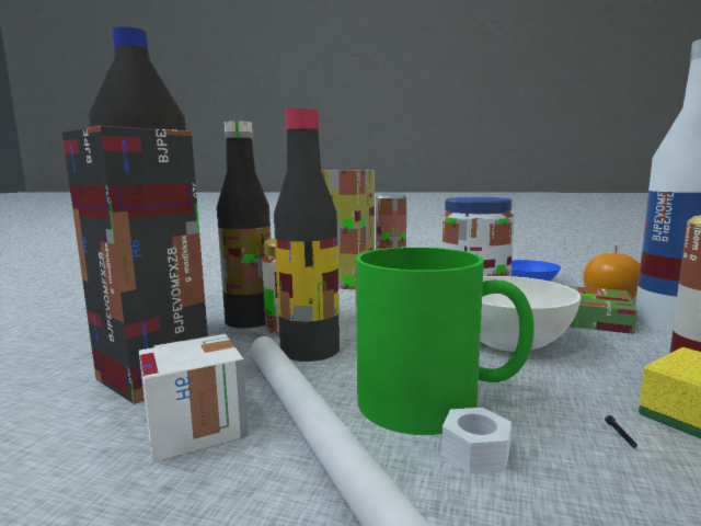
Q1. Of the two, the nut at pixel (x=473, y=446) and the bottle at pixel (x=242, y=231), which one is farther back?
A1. the bottle

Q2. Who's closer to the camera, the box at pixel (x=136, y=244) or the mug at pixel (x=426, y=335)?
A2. the mug

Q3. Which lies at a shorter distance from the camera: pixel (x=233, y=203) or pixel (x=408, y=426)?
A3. pixel (x=408, y=426)

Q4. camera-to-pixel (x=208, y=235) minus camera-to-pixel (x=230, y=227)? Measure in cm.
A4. roughly 80.2cm

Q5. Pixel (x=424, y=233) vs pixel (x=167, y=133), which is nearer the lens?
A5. pixel (x=167, y=133)

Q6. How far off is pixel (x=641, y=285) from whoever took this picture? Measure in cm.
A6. roughly 52.1cm

